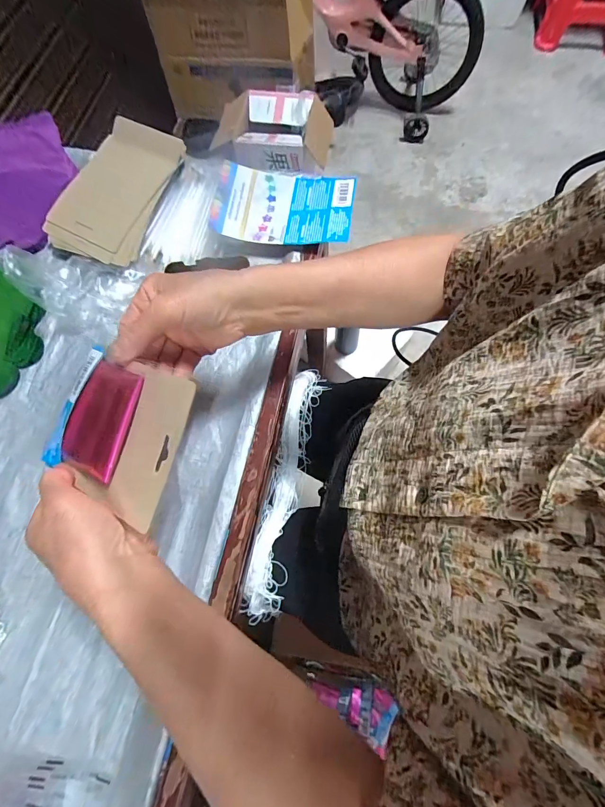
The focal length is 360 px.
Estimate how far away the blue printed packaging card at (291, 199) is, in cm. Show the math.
Edges: (214, 200), (352, 217)
True size ~ 18.5 cm
Size in pixels = sqrt((352 - 214)**2 + (217 - 200)**2) = 139 px
Depth = focal length * true size / size in pixels = 360 * 18.5 / 139 = 47.9 cm
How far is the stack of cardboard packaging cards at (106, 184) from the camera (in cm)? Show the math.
Edges: (144, 125), (82, 256)
True size ~ 19.6 cm
Size in pixels = sqrt((144 - 82)**2 + (256 - 125)**2) = 145 px
Depth = focal length * true size / size in pixels = 360 * 19.6 / 145 = 48.7 cm
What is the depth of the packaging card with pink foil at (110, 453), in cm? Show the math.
Edges: (179, 372), (125, 523)
True size ~ 13.0 cm
Size in pixels = sqrt((179 - 125)**2 + (523 - 372)**2) = 160 px
Depth = focal length * true size / size in pixels = 360 * 13.0 / 160 = 29.2 cm
